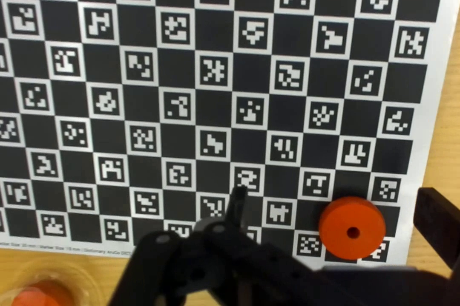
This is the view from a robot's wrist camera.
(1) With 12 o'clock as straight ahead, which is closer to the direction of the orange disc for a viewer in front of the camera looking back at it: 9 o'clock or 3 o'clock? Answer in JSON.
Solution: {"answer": "9 o'clock"}
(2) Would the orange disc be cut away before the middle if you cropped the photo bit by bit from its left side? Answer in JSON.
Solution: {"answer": "no"}
